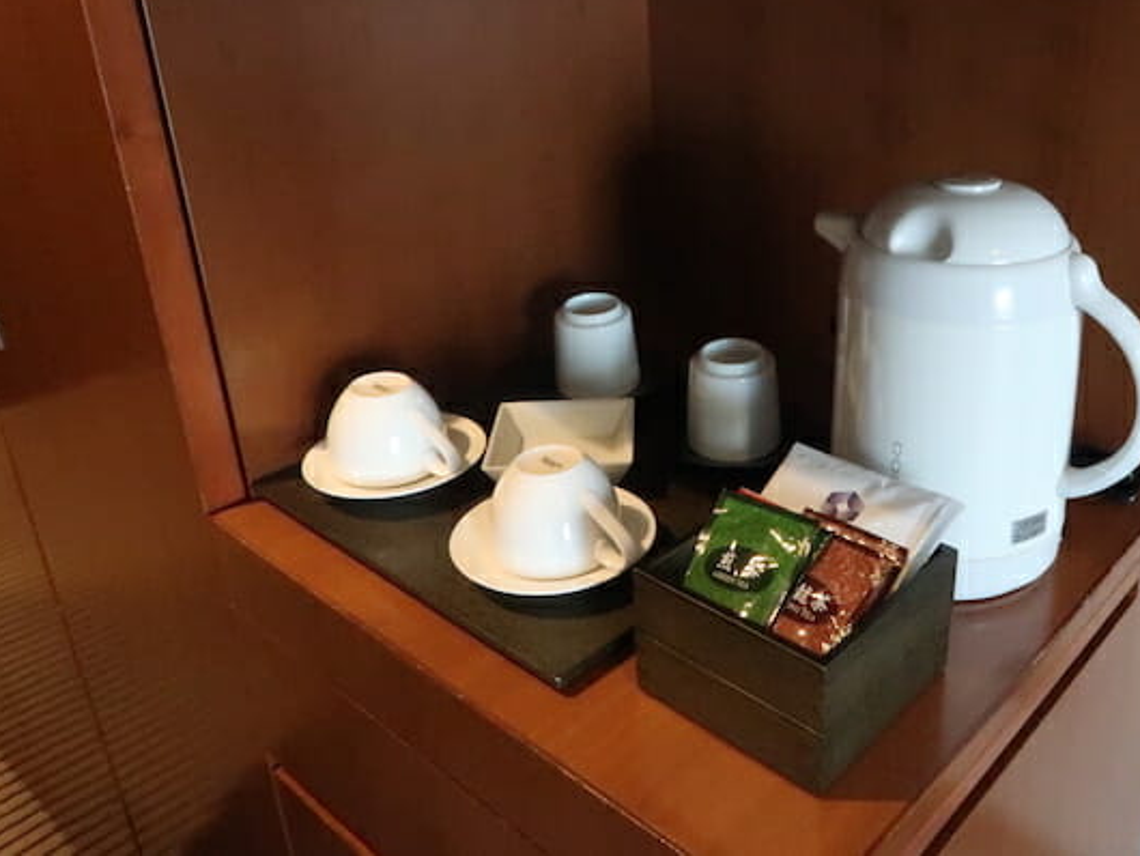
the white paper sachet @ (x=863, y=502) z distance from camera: 92.3 centimeters
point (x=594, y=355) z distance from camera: 122.9 centimeters
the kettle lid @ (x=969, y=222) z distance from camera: 91.7 centimeters
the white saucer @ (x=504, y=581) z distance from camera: 97.3 centimeters
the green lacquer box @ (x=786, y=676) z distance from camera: 82.3 centimeters
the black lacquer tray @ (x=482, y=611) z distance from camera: 97.6 centimeters
